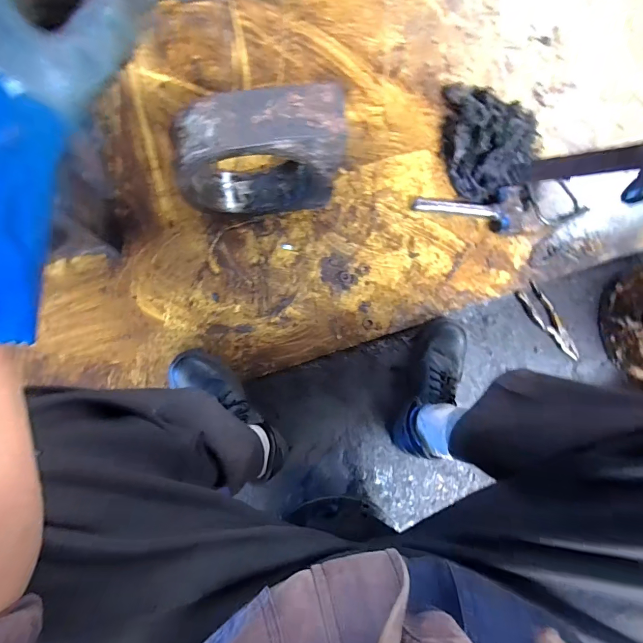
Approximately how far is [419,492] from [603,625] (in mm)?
414

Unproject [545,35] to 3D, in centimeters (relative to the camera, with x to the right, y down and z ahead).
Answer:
(50.6, -64.5, 82.9)

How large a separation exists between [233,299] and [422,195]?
446 millimetres

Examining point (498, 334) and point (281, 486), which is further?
point (498, 334)

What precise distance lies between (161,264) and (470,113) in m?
0.687

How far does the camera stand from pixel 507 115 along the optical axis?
2.440 ft

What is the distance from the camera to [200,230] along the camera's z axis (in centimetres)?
71.7

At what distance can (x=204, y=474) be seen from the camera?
1.344 feet

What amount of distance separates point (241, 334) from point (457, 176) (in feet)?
1.778

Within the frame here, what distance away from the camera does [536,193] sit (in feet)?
2.515

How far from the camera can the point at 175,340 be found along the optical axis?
701 millimetres

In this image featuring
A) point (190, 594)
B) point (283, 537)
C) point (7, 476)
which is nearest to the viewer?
point (7, 476)

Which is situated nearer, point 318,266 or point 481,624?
point 481,624

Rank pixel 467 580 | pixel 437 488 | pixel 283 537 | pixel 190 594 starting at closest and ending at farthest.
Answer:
pixel 467 580, pixel 190 594, pixel 283 537, pixel 437 488

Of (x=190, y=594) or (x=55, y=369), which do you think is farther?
(x=55, y=369)

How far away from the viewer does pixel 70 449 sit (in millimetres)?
263

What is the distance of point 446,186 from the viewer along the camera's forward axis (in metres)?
0.778

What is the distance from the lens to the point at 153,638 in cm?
28.2

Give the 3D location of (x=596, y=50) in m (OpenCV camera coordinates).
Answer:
(0.621, -0.612, 0.827)

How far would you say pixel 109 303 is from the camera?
69.6 cm

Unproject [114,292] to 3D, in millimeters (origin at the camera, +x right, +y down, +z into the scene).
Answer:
(-391, -54, 691)

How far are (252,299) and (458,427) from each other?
434mm

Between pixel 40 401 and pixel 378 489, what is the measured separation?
24.56 inches
